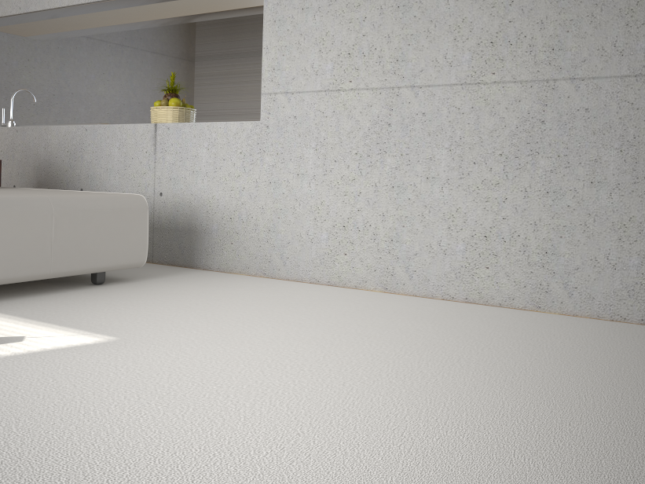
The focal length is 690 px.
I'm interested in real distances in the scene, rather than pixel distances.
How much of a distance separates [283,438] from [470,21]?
269 cm

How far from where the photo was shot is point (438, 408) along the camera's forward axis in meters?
2.04

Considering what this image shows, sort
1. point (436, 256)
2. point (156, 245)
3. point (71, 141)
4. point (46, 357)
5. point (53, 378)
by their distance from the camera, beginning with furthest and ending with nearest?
point (71, 141) > point (156, 245) > point (436, 256) > point (46, 357) > point (53, 378)

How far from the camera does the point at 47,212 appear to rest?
11.7 feet

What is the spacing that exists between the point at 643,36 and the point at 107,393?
284 cm

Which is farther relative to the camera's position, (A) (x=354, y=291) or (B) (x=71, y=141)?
(B) (x=71, y=141)

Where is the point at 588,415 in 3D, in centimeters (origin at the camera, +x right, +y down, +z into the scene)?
(76, 49, 202)

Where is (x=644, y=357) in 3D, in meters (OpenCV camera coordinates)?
(1.24, 0.44, 2.72)

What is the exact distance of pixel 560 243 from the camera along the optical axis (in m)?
3.52

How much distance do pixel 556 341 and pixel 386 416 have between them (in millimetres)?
1265

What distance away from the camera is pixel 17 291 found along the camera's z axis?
3.75m

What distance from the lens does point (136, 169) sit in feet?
16.7

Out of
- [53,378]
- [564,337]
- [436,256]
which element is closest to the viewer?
[53,378]

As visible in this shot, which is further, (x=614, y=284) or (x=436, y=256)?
(x=436, y=256)

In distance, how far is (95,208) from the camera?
384 centimetres

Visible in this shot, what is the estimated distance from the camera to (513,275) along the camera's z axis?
3.66 m

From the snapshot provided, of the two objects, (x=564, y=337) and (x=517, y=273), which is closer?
(x=564, y=337)

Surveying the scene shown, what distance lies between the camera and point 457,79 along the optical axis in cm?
375

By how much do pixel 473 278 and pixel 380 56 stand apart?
54.1 inches

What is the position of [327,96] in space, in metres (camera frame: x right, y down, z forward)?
(0.03, -0.89, 4.19)

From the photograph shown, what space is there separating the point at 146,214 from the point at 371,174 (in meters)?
1.37

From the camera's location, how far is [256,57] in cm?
949

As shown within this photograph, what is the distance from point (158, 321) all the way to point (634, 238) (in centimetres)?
226
